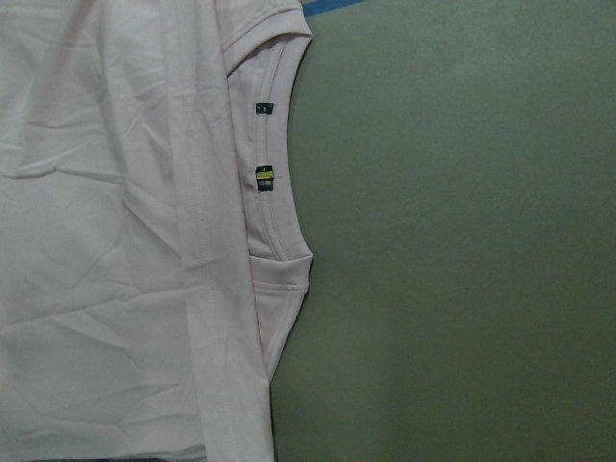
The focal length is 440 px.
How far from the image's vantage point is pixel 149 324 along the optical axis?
32.8cm

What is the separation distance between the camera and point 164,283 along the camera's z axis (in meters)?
0.328

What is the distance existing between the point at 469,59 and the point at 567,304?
16.0 cm

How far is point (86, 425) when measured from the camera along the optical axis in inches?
13.13

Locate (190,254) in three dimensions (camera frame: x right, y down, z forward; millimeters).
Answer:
(-86, 18, 320)

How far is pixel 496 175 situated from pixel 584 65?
82mm

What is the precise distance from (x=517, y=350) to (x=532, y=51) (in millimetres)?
181

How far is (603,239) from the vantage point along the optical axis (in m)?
0.254

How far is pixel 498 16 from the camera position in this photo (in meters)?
0.279

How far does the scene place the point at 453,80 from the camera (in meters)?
0.283

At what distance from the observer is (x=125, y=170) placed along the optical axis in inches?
13.44

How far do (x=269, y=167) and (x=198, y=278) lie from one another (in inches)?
3.67

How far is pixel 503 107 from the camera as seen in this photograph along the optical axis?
274 mm

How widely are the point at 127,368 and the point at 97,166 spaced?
0.515 ft

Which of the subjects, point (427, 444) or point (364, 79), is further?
point (364, 79)

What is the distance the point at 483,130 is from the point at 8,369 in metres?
0.398

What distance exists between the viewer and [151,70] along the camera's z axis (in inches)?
13.39

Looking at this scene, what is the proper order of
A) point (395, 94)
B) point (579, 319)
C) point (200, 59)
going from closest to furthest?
point (579, 319), point (395, 94), point (200, 59)

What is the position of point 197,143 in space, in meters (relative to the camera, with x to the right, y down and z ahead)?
(-0.080, -0.062, 0.319)

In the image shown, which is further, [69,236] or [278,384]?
[69,236]

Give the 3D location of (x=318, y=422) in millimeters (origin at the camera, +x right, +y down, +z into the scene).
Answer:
(6, 125, 288)

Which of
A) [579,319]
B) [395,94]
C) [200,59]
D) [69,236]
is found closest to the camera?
[579,319]
